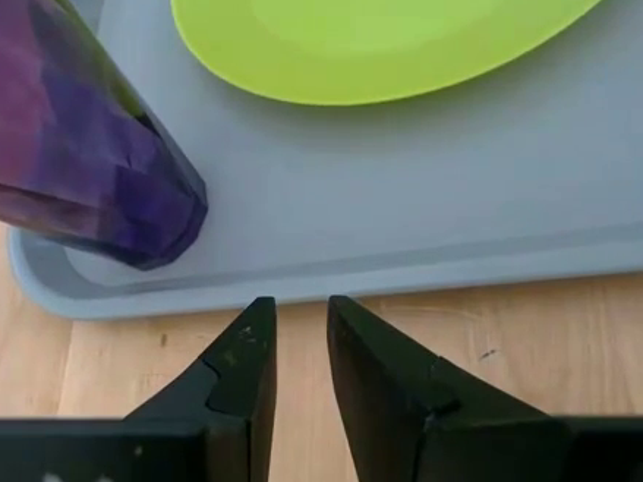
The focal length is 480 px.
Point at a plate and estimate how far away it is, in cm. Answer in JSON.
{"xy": [312, 35], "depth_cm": 24.8}
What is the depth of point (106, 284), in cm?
24.9
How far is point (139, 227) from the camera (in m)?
0.206
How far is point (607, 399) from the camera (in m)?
0.156
